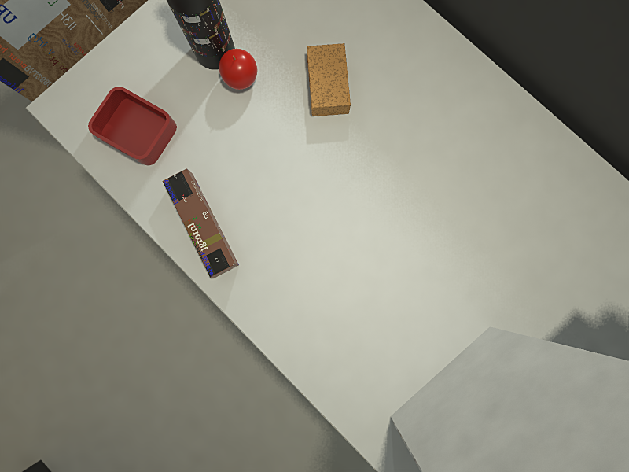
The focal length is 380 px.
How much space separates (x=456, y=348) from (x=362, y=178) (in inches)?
13.44

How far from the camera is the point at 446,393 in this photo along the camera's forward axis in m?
0.576

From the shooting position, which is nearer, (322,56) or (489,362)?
(489,362)

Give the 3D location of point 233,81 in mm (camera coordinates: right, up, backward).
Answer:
(-144, 273, -675)

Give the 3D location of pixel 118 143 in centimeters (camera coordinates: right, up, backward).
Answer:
(-36.1, 17.0, -70.4)

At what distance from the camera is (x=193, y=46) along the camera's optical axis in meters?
0.661

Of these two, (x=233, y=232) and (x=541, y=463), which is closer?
(x=541, y=463)

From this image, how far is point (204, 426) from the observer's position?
1426mm

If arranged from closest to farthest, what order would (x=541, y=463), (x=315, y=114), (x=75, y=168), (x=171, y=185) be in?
(x=541, y=463) < (x=171, y=185) < (x=315, y=114) < (x=75, y=168)

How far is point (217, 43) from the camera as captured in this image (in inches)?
25.89

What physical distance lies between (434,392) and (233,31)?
739mm

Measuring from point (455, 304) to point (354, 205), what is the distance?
0.816 feet

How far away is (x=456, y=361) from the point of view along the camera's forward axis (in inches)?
25.43

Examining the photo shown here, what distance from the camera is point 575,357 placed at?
434 millimetres

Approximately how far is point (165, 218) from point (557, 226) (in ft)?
2.322

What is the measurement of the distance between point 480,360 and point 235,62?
0.632m

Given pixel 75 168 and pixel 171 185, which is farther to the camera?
pixel 75 168

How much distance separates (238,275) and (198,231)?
4.07 inches

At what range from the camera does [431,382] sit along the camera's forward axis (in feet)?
2.120

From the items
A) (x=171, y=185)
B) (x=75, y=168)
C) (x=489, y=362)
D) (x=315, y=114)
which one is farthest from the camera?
(x=75, y=168)

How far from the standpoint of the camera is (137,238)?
59.50 inches

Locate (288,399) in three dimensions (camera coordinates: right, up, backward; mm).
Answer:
(-99, -613, -1438)

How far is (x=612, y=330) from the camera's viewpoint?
0.667 m
